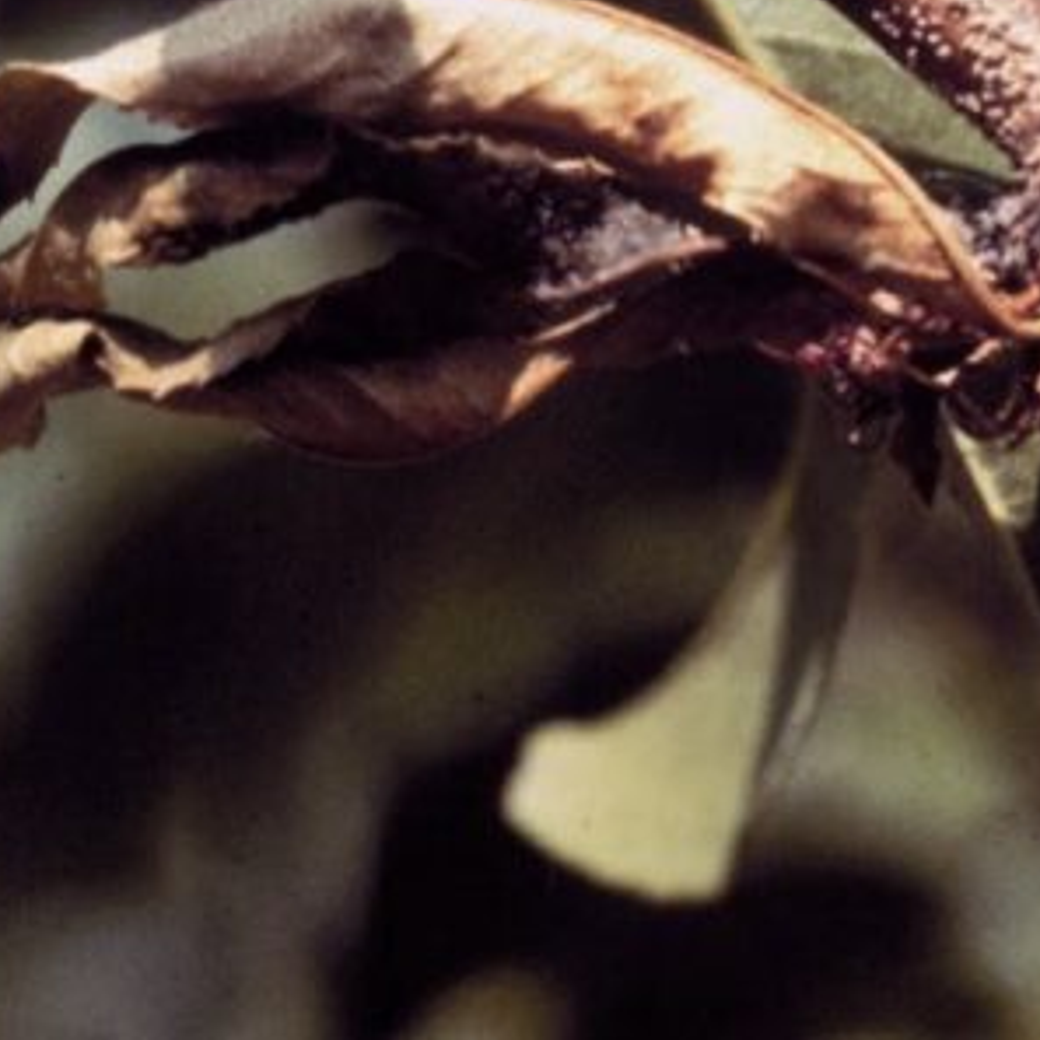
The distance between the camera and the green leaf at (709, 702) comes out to 21.5 cm.
